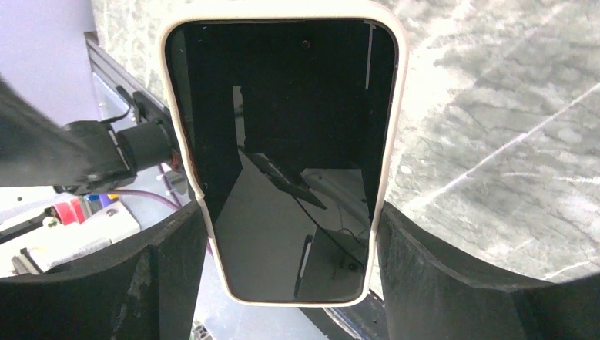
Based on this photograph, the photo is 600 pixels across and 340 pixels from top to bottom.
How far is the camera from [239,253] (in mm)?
154

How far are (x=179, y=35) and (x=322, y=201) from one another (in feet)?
0.250

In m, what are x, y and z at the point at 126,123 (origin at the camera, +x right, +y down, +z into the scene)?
(-0.299, -0.080, 0.578)

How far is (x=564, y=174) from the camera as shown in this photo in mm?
174

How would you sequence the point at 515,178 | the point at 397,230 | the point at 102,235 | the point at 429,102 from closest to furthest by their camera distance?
1. the point at 397,230
2. the point at 515,178
3. the point at 429,102
4. the point at 102,235

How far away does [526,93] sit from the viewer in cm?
17.3

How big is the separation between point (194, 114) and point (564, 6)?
17.2 cm

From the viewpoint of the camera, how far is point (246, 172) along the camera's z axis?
0.409 feet

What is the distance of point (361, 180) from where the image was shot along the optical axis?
0.406 feet

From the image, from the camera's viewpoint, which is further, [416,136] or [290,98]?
[416,136]

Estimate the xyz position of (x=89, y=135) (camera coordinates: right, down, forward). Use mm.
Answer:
(-256, -42, 407)

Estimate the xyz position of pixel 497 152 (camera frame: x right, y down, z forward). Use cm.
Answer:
(11.7, -1.0, 19.3)

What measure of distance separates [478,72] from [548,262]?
4.73 inches

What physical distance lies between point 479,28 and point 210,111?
0.155 metres

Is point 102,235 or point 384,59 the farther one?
point 102,235

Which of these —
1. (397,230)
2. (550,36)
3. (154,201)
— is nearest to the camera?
(397,230)

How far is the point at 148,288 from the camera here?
8.9 centimetres

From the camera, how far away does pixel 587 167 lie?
0.166 m

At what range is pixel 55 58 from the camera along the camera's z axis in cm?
60.1

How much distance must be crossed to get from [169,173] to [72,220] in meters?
0.960

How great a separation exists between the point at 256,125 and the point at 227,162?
19 mm

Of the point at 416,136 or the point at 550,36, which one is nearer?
the point at 550,36

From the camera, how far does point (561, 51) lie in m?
0.156
